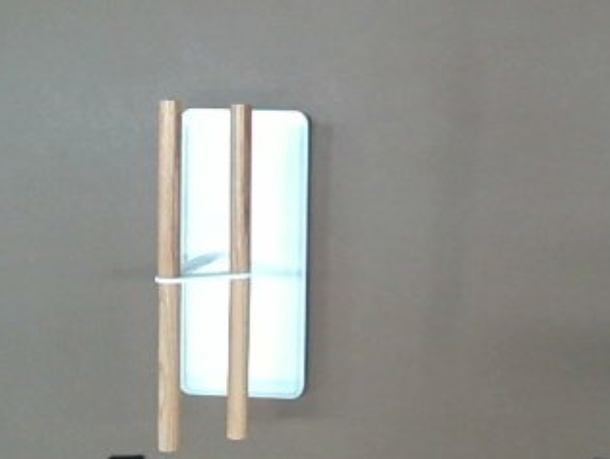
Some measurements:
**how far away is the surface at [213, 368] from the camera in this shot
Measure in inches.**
25.5 in

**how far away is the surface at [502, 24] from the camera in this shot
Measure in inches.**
23.3 in

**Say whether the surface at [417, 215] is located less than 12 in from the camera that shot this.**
nope

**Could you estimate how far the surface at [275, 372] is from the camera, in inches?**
25.2 in

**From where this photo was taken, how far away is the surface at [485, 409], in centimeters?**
61.7 cm

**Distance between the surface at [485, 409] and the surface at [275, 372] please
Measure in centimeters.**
17.8 cm

